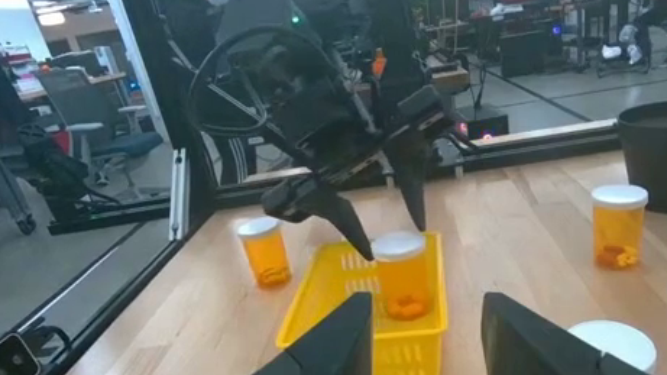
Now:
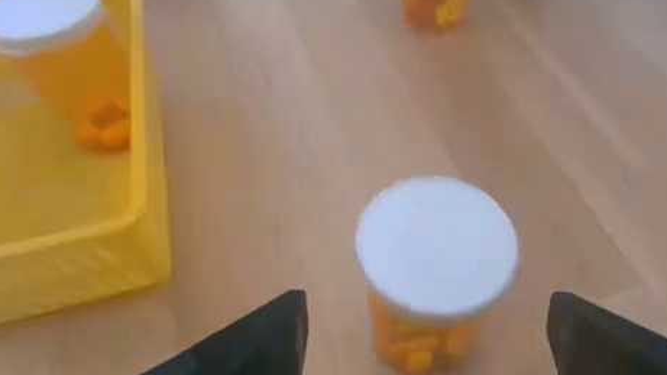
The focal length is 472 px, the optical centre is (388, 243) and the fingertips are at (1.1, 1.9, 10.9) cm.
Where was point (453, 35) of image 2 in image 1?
[630, 272]
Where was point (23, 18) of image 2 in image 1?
[392, 244]
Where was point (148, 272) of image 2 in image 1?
out of view
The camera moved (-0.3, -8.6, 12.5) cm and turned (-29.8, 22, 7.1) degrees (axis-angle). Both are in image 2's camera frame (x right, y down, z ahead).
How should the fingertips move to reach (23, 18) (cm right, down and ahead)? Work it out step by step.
Match in image 1: (392, 244)
Lens distortion: small
Without the rotation = (392, 244) rotated by (29.8, -22, -7.1) degrees = (164, -28)
Shift in x = 164 - 23 = 141 px
Pixels from centre = 164 - 388 = -224 px
Depth = (focal length * move right - pixels from centre * move ahead) / shift = (472 * (-0.3) - (-224) * 12.5) / 141 = (-141.6 - (-2800)) / 141 = 2658.4 / 141 = 18.9 cm
Right of the camera ≈ -14.8 cm
Down from the camera ≈ -9.1 cm
From the fingertips = (right, down, depth) - fingertips = (-14.8, -9.1, 18.9) - (1.1, 1.9, 10.9) = (-15.9, -11.0, 8.0) cm
Between the fingers? no
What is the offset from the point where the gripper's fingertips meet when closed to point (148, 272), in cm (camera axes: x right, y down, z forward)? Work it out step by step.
Match in image 1: out of view, so can't triangulate
Depth ≈ 18.0 cm
Right of the camera = (x - centre x) * depth / focal length = (148 - 388) * 18.0 / 472 = -9.2 cm
Down from the camera = (y - centre y) * depth / focal length = (272 - 243) * 18.0 / 472 = 1.1 cm
From the fingertips = (right, down, depth) - fingertips = (-9.2, 1.1, 18.0) - (1.1, 1.9, 10.9) = (-10.3, -0.8, 7.1) cm
Between the fingers? no
